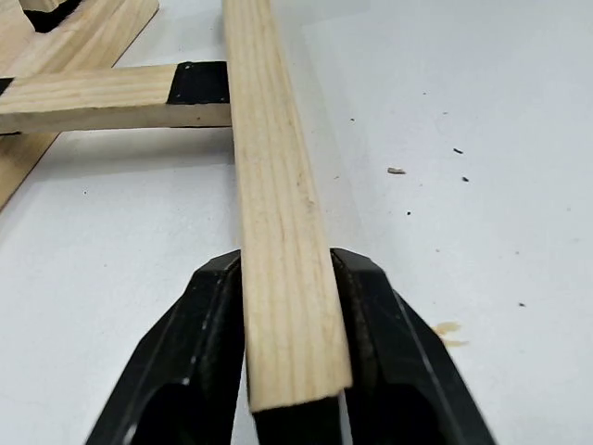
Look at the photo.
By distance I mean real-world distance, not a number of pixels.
Any idea how far pixel (106, 336) is from pixel (395, 261)? ~10.5 cm
Pixel (422, 177) and pixel (84, 206): distance? ~14.6 cm
I need to know: is pixel (395, 261) over 20 cm from the camera? No
Guess how far pixel (304, 23) is from the lens. ~16.0 cm
How far is pixel (427, 122) from me, looking through this camera? ~12.0 cm
